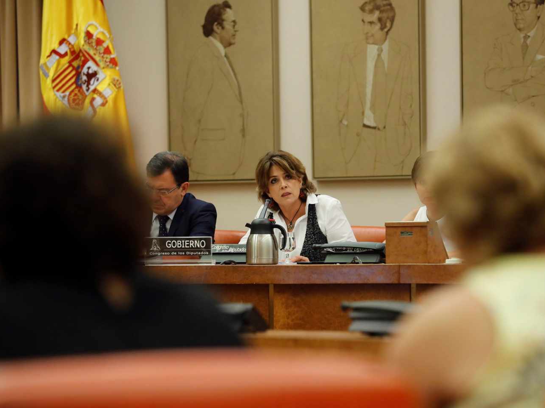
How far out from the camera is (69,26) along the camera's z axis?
10116 mm

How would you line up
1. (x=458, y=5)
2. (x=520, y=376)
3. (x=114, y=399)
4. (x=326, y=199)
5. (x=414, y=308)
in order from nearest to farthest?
(x=114, y=399) → (x=520, y=376) → (x=414, y=308) → (x=326, y=199) → (x=458, y=5)

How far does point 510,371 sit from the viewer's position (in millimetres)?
1901

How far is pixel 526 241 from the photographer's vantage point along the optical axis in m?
2.14

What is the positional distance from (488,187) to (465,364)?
340 mm

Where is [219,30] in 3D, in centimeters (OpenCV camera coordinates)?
(-40, -129, 1049)

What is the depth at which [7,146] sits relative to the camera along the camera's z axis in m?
1.93

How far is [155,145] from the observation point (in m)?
10.8

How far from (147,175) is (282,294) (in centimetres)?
273

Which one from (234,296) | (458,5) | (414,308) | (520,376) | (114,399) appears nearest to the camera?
(114,399)

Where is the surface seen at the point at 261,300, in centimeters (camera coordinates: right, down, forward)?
(-5, 41, 604)

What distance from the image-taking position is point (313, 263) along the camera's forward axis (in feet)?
20.8

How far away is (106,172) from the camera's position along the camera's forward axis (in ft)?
6.45

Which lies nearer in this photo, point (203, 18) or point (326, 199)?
point (326, 199)

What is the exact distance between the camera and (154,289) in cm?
200

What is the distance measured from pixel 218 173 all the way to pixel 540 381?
8586 millimetres

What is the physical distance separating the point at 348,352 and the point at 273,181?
17.1 feet

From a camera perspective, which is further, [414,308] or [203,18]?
[203,18]

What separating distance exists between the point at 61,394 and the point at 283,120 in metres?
9.11

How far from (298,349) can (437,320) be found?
154 cm

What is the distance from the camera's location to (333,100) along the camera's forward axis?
10.1 m

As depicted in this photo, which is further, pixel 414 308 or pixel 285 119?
pixel 285 119

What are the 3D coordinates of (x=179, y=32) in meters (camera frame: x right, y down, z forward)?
(-0.70, -1.29, 10.61)
